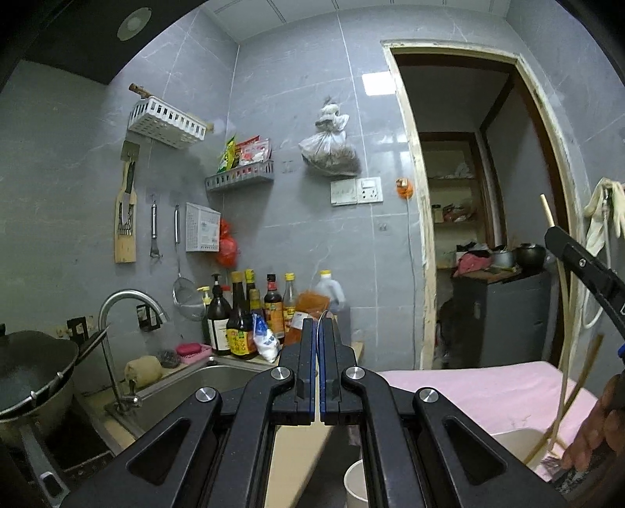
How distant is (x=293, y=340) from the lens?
69.3 cm

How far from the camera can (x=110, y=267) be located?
452 millimetres

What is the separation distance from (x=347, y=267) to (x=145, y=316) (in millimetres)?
649

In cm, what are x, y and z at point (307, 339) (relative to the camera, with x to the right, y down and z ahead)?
(-0.3, 3.4, 10.4)

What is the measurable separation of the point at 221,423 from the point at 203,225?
764 millimetres

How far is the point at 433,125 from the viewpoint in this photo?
1683mm

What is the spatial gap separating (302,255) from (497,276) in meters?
1.000

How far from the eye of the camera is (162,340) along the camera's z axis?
23.54 inches

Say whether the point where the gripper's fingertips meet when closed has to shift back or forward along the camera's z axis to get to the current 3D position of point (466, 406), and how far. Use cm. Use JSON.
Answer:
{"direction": "forward", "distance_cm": 18.9}

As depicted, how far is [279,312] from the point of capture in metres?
0.795

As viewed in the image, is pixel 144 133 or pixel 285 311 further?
pixel 285 311

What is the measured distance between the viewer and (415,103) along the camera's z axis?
5.193 ft

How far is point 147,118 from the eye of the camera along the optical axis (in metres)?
0.436

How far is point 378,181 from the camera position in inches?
28.88

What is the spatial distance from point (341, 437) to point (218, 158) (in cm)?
103.3

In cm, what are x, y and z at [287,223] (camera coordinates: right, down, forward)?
(-9.2, -14.3, 83.9)

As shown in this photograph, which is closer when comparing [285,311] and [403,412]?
[403,412]

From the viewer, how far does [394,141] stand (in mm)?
715

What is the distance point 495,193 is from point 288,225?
1.776 m

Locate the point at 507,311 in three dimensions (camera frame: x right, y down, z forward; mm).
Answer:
(975, 237, 899)

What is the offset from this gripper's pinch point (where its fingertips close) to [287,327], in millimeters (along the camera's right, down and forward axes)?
(-86, 176, 643)

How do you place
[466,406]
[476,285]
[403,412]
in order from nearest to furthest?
[403,412] < [466,406] < [476,285]

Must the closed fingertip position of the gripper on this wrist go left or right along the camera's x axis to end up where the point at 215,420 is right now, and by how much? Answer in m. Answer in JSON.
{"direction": "left", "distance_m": 0.030}

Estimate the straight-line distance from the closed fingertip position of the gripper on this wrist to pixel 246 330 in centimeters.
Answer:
58.6

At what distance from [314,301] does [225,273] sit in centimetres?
39.6

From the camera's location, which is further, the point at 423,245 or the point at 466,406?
the point at 423,245

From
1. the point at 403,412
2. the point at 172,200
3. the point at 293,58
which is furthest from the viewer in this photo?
the point at 293,58
